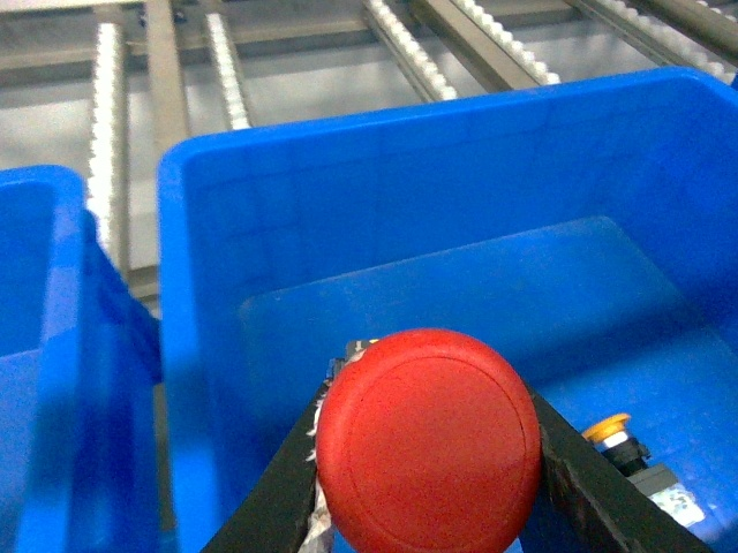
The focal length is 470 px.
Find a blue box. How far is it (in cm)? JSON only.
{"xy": [582, 198], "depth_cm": 45.7}
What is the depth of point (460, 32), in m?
0.74
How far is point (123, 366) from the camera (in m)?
0.24
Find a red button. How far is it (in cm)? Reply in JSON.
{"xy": [429, 438], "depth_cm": 7.1}
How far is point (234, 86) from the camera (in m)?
0.66
